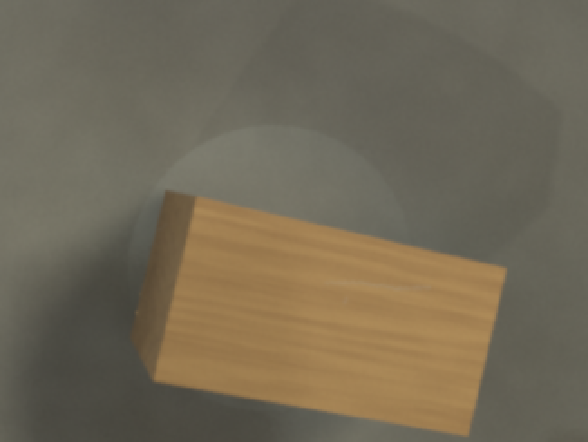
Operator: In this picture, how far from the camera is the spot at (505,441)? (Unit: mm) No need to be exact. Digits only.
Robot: 250
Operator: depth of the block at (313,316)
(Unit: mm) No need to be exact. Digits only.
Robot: 205
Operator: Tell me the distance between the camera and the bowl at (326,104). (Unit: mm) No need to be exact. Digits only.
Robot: 256
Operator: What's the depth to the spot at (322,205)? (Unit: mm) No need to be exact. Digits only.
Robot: 259
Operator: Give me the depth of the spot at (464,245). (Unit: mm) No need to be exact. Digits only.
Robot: 264
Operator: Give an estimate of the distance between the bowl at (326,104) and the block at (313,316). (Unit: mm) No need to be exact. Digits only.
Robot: 68
